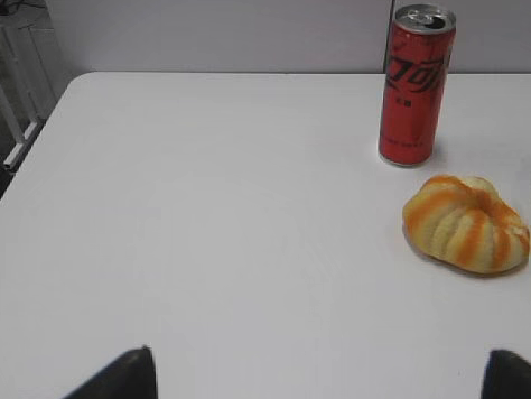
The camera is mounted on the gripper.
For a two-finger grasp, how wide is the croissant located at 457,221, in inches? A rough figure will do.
4in
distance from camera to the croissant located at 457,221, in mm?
444mm
